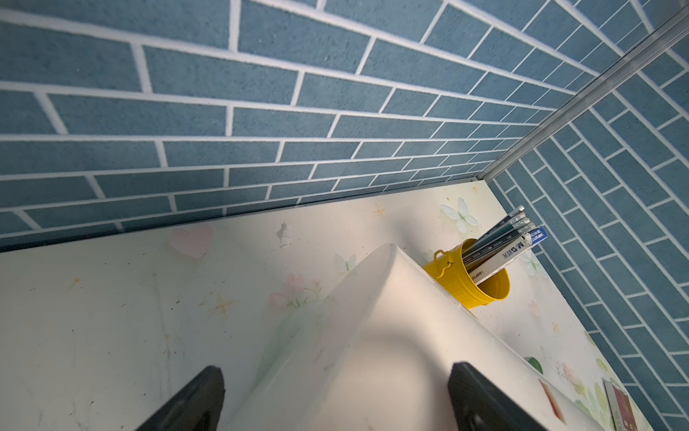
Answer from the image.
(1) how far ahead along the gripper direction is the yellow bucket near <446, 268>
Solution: around 24.7 centimeters
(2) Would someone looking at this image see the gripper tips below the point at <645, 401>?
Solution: no
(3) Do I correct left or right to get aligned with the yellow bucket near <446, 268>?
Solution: right
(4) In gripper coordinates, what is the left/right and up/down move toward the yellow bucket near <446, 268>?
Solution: right 17.0 centimeters, down 13.0 centimeters
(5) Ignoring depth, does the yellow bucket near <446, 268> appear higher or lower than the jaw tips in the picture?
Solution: higher
